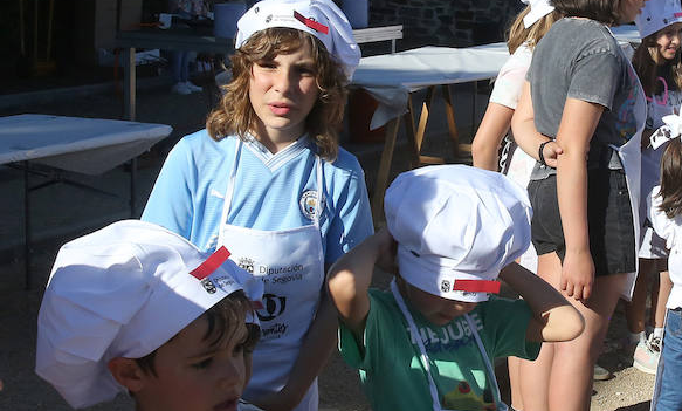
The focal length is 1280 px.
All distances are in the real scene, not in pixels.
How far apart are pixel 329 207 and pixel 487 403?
0.62 meters

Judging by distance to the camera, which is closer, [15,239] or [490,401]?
[490,401]

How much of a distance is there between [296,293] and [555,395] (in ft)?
4.87

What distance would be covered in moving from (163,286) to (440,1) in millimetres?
16386

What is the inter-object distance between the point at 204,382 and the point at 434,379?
2.55ft

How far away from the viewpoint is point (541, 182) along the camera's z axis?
4.42m

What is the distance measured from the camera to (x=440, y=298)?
2.79m

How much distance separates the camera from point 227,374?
85.8 inches

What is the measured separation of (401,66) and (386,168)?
0.96 meters

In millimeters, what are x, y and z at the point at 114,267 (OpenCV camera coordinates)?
(-376, 103, 2117)

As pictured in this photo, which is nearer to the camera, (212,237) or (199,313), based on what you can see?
(199,313)

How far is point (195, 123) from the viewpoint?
12319 mm

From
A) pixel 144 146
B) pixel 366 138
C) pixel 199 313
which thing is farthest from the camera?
pixel 366 138

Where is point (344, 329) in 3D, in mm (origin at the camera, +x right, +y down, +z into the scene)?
(8, 287, 2958)

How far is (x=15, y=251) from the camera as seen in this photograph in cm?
752

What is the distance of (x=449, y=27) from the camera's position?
18.1m

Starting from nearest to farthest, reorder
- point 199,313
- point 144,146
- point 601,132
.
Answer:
point 199,313 < point 601,132 < point 144,146

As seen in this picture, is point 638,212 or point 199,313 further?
point 638,212

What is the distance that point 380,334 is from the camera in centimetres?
286

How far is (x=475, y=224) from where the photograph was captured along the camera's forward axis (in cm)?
268

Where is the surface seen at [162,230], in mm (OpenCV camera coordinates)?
(-313, 43, 2236)

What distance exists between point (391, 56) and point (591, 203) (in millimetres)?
6011

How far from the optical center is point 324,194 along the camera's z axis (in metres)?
3.10
